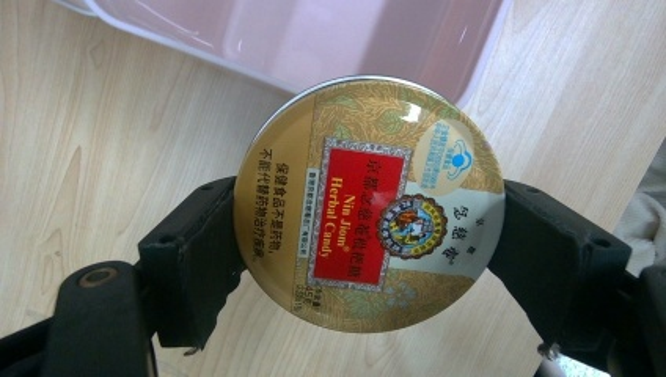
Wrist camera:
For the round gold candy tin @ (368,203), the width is 2.7 in.
